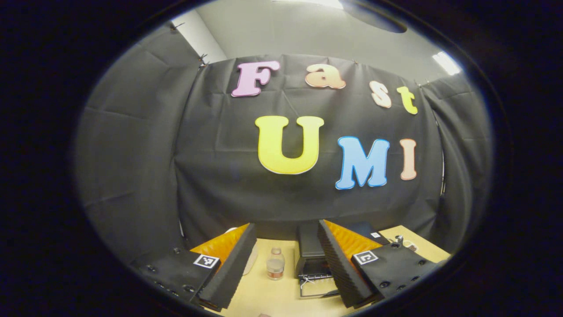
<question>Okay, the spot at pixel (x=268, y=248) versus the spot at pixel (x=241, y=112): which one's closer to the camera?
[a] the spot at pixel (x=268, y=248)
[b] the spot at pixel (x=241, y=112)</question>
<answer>[a]</answer>
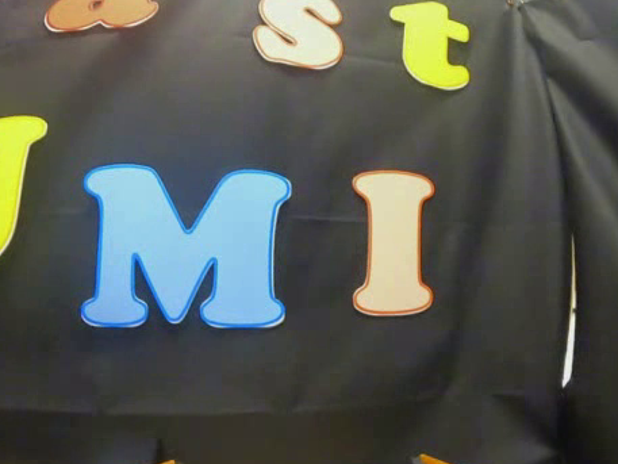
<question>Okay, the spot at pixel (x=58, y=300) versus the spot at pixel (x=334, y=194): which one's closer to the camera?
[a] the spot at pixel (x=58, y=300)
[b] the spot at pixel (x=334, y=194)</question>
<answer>[a]</answer>
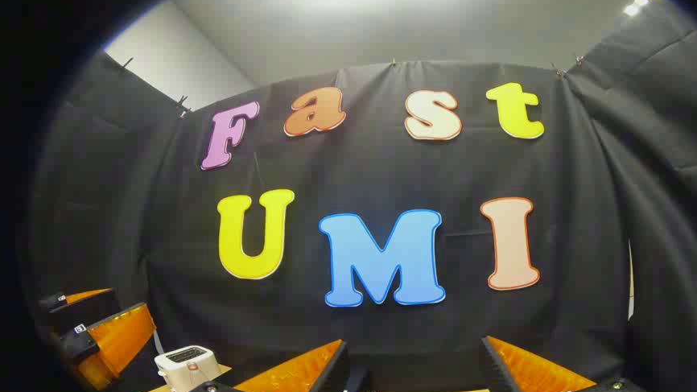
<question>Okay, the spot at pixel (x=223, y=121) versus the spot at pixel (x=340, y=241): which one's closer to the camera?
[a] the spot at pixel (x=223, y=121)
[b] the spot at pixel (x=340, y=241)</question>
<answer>[b]</answer>
